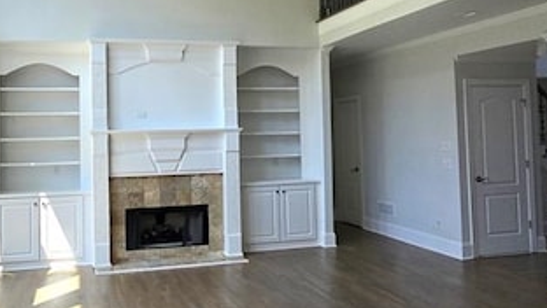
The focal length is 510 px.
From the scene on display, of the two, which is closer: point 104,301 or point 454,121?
point 104,301

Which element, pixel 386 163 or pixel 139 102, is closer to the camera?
pixel 139 102

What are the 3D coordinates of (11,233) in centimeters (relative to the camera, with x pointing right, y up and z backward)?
(-298, -92, -548)

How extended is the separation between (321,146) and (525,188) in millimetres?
2401

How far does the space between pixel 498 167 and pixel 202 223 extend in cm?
359

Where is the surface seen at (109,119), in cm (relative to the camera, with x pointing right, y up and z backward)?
(-194, 40, -579)

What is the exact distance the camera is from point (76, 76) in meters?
5.99

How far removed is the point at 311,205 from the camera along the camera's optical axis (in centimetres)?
697

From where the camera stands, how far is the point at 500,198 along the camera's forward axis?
671 cm

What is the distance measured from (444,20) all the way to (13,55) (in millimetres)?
4778

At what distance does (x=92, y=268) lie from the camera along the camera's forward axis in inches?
225

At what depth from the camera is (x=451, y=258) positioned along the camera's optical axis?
21.4 feet

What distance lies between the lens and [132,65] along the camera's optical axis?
5839mm

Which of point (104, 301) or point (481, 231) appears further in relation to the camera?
point (481, 231)

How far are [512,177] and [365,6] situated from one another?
2814 mm

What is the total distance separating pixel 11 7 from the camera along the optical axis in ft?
17.5

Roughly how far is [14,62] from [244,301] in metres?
3.80

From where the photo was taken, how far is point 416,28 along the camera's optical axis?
5876 millimetres

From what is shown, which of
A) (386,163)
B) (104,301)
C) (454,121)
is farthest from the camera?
(386,163)

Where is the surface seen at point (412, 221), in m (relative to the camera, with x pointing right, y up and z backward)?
(1.75, -0.86, -7.25)

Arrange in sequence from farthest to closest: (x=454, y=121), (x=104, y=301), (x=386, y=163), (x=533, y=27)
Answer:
(x=386, y=163) > (x=454, y=121) > (x=533, y=27) > (x=104, y=301)

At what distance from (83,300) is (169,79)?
8.91 feet

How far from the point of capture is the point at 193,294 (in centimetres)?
490
